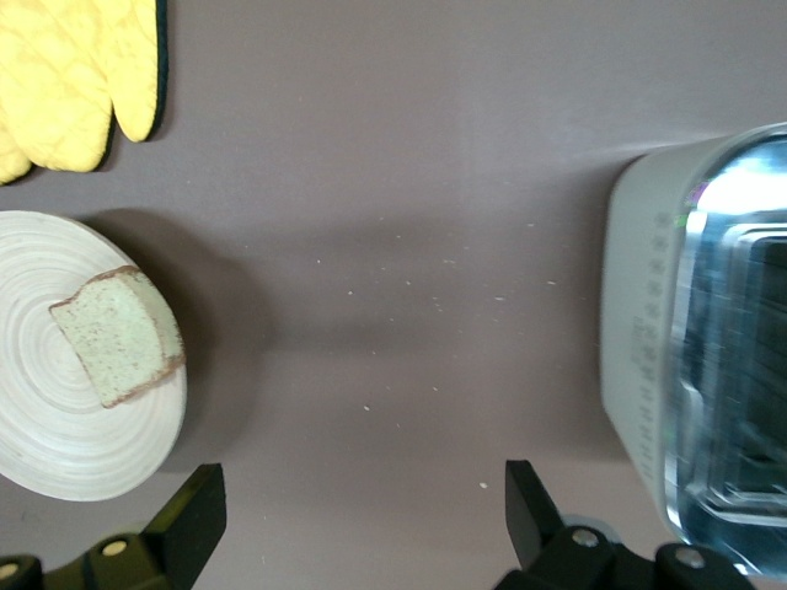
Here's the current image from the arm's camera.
Q1. How far should the end effector advance along its axis to be level with the bread at pixel 118,325? Report lengths in centimetres. Digits only.
A1. 30.0

Q2. Where does the bread at pixel 118,325 sit laterally compared with the fingertips? Report lengths in centimetres. Digits only. Positive means right.
A2. -25.6

